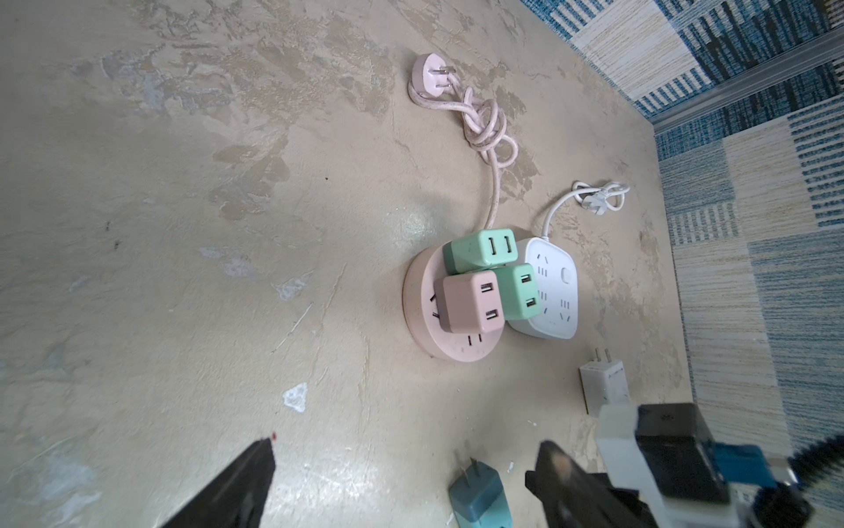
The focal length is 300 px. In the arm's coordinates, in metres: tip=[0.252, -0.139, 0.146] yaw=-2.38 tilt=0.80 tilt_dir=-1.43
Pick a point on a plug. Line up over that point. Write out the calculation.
Plug: at (488, 248)
Going straight down, the gripper lands at: (302, 360)
Gap right in the image: about 0.113 m
Gap up in the image: about 0.076 m
Image right, in the arm's axes = (cos(yaw), sin(yaw)) = (cos(-2.38), sin(-2.38)) = (-0.724, -0.690)
Image up, in the arm's axes = (-sin(yaw), cos(yaw)) = (0.690, -0.724)
Move = gap right * image right + gap up * image up = 0.113 * (-0.724, -0.690) + 0.076 * (0.690, -0.724) = (-0.029, -0.133) m
Goal = tip + move = (0.252, -0.139) + (-0.029, -0.133) = (0.223, -0.272) m
Length of the move = sqrt((-0.029)^2 + (-0.133)^2) = 0.136 m
Lined up before the move (within 0.02 m)? 0.136 >= 0.02, so no
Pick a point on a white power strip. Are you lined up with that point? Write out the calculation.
White power strip: at (555, 272)
Going straight down, the gripper lands at: (302, 360)
Gap right in the image: about 0.269 m
Gap up in the image: about 0.071 m
Image right, in the arm's axes = (cos(yaw), sin(yaw)) = (cos(-2.38), sin(-2.38)) = (-0.724, -0.690)
Image up, in the arm's axes = (-sin(yaw), cos(yaw)) = (0.690, -0.724)
Move = gap right * image right + gap up * image up = 0.269 * (-0.724, -0.690) + 0.071 * (0.690, -0.724) = (-0.146, -0.237) m
Goal = tip + move = (0.252, -0.139) + (-0.146, -0.237) = (0.106, -0.376) m
Length of the move = sqrt((-0.146)^2 + (-0.237)^2) = 0.278 m
Lined up (within 0.02 m)? 0.278 >= 0.02, so no
